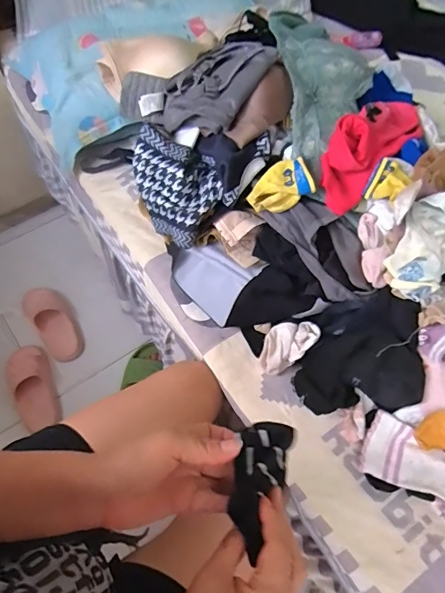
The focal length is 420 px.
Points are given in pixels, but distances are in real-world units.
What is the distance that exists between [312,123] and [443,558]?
1.940 ft

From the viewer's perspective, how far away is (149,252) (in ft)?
2.335

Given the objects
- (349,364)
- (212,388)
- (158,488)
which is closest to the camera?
(158,488)

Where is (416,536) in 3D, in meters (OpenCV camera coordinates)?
(0.246, 0.303, 0.527)

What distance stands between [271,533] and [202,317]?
373mm

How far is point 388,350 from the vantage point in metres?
0.535

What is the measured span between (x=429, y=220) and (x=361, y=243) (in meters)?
0.096

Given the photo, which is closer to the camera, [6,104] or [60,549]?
[60,549]

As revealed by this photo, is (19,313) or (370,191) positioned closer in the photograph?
(370,191)

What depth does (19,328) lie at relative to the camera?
1.093 meters

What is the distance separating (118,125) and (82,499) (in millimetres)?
632

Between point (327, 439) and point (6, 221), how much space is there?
1.068 m

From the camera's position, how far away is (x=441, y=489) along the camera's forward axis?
1.666 ft

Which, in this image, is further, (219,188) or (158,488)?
(219,188)

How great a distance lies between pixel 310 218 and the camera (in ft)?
1.849

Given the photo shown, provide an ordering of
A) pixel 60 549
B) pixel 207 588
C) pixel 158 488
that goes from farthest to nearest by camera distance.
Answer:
pixel 60 549, pixel 158 488, pixel 207 588

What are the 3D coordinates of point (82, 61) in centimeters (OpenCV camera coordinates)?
(-24.5, -41.1, 72.9)

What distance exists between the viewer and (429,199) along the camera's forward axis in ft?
1.641

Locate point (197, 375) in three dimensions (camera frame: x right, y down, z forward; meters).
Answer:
(-0.036, 0.113, 0.596)

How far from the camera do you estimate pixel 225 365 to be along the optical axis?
24.59 inches

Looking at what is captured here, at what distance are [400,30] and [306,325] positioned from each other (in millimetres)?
821

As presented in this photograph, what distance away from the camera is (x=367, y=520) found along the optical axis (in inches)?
21.00

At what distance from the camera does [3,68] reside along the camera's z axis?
840 millimetres
